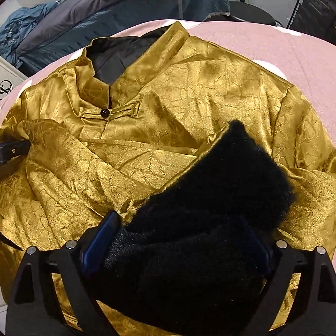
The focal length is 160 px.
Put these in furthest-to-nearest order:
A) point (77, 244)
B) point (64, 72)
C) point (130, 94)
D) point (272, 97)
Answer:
point (64, 72)
point (130, 94)
point (272, 97)
point (77, 244)

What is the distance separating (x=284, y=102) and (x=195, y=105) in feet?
0.254

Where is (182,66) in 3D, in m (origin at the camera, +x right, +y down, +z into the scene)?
(0.012, -0.086, 0.114)

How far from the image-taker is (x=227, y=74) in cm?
10.8

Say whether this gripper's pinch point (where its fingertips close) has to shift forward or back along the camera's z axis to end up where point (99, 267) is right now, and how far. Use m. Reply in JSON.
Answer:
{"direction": "back", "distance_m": 0.059}

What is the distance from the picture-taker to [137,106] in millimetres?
125

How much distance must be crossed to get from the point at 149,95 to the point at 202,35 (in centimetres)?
15.0

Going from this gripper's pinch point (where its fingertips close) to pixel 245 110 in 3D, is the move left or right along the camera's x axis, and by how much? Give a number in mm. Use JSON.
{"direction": "right", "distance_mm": 51}

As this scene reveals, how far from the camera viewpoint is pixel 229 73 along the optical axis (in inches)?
4.25

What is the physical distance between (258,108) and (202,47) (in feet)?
0.255

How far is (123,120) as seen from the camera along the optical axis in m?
0.129

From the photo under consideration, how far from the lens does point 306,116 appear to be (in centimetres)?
9.3

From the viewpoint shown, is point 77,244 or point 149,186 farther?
point 149,186

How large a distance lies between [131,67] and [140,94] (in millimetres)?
30

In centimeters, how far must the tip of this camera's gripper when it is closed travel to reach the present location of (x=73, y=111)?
15.4

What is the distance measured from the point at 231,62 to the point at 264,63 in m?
0.069

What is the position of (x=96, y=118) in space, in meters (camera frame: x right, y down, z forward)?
(-0.072, -0.050, 0.143)

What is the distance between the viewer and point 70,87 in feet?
0.498

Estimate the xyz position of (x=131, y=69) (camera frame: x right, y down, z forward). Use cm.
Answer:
(-3.4, -8.8, 12.0)

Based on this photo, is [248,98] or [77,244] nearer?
[77,244]

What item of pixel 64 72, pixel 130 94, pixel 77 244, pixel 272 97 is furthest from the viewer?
pixel 64 72

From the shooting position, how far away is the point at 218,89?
4.26 inches

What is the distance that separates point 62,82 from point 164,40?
0.147 m

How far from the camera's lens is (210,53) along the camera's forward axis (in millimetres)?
113

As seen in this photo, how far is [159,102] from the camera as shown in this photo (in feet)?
0.382

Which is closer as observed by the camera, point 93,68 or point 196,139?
point 196,139

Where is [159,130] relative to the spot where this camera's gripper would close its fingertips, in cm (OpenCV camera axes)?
(-1.3, -6.5, -1.0)
